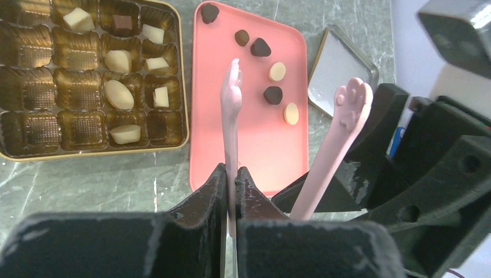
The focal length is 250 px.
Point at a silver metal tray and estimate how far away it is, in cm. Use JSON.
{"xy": [341, 69], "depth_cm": 53.9}
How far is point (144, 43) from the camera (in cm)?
30.0
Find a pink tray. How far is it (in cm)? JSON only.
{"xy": [255, 156], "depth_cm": 41.8}
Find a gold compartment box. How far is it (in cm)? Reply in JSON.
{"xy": [164, 70], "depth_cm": 32.6}
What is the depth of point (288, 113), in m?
0.439
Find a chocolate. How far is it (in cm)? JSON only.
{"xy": [273, 94], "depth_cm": 42.4}
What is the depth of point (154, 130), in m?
0.335
